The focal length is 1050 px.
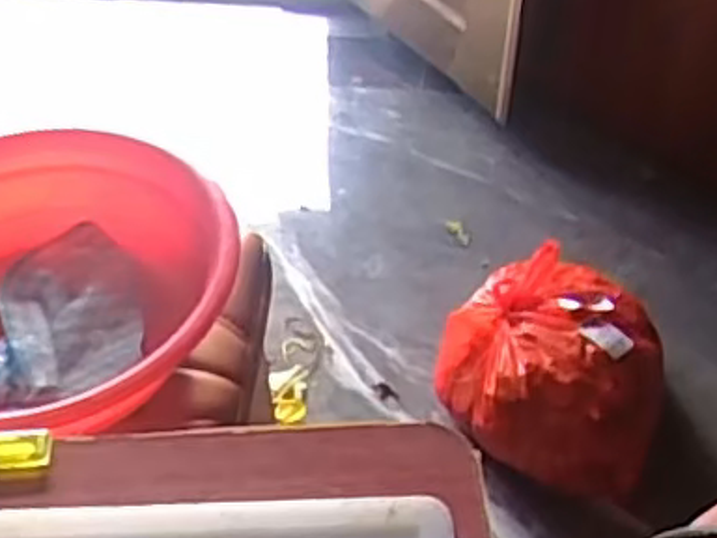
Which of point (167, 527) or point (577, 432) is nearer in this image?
point (167, 527)

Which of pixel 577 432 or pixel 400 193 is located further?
pixel 400 193

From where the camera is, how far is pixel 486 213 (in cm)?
158.6

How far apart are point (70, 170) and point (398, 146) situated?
0.88 m

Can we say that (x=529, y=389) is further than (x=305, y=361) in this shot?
No

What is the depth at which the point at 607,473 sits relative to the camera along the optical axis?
3.825 ft

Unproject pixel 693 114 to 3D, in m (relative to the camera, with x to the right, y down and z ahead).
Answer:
(0.420, -0.193, 1.335)

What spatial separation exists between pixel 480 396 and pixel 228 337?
1.231 ft

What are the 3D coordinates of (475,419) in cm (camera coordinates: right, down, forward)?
(12.4, 16.0, 113.7)

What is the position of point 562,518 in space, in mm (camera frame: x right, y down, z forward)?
(217, 264, 1135)

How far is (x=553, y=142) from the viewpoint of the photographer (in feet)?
5.48

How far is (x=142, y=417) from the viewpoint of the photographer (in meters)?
0.79

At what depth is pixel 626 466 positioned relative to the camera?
116.9cm

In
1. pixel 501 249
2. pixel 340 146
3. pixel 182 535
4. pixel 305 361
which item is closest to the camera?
pixel 182 535

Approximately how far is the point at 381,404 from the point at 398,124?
27.25 inches

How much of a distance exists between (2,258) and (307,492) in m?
0.40

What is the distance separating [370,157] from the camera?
1.70 meters

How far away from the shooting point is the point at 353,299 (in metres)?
1.45

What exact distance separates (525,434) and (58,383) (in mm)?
531

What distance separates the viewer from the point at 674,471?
1.37m

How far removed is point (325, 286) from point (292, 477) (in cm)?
85.5

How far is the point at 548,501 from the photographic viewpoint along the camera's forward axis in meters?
1.14

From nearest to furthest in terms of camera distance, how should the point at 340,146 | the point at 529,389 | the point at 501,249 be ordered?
the point at 529,389, the point at 501,249, the point at 340,146
